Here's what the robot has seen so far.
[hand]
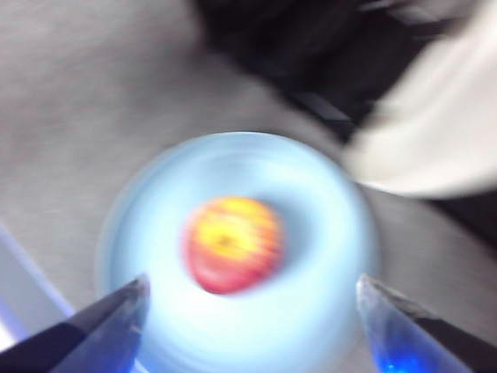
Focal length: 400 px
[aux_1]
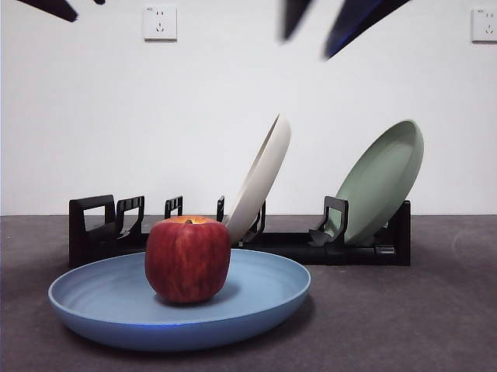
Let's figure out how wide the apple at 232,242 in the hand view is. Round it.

That'd be about 6 centimetres.

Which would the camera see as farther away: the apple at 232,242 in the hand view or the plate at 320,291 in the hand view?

The plate.

